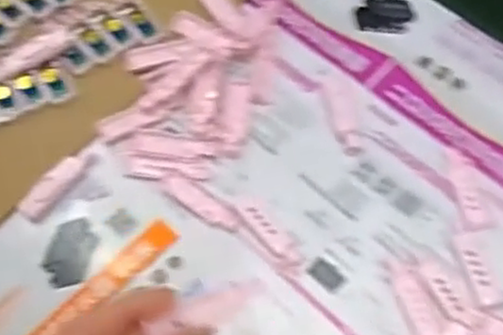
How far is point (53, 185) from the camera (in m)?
0.436
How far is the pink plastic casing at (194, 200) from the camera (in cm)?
43.2
